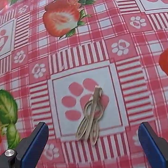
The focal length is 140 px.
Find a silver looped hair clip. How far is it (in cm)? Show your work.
Pixel: (92, 117)
Endpoints: (85, 140), (101, 87)
Size in the image = sqrt((101 - 85)^2 + (140 - 87)^2) = 55 px
Real size: about 5.5 cm
Distance = focal length * real size / size in the image = 140 * 5.5 / 55 = 14.0 cm
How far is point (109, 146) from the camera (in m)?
0.128
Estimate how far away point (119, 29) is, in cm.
14.8
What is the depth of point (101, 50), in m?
0.148
